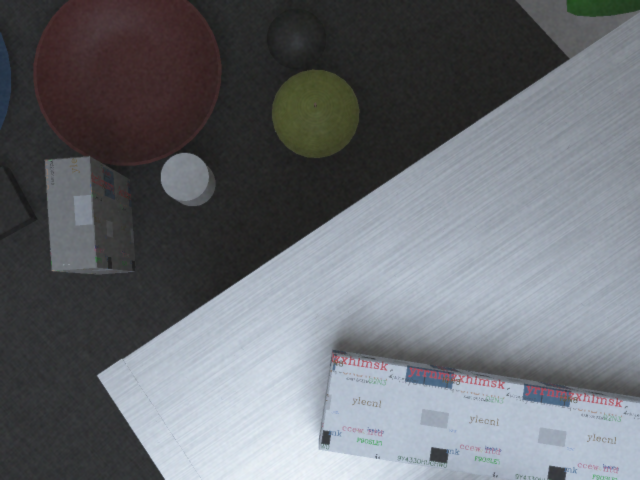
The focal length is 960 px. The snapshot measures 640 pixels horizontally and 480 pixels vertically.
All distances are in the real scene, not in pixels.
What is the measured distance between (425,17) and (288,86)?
16.9 cm

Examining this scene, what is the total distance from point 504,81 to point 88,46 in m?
0.410

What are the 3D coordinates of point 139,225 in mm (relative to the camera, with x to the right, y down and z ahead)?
(-176, -14, 935)

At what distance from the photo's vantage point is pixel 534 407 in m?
0.470

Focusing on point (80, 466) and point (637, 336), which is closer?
point (637, 336)

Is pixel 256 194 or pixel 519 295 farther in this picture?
pixel 256 194

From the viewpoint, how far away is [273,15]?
0.946 metres

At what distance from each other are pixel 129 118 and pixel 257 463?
51.5 cm

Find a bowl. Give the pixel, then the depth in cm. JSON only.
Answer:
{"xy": [127, 77], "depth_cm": 93.8}

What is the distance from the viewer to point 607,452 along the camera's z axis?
0.469 meters

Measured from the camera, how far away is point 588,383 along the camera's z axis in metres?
0.507

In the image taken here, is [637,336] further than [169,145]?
No

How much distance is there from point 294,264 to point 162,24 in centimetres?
50.0

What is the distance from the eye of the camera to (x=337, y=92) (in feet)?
2.857

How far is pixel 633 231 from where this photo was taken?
0.512 metres

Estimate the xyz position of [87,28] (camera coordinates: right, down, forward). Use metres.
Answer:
(-0.226, -0.206, 0.933)

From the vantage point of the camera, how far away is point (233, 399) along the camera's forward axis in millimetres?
507

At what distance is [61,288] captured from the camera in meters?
0.932
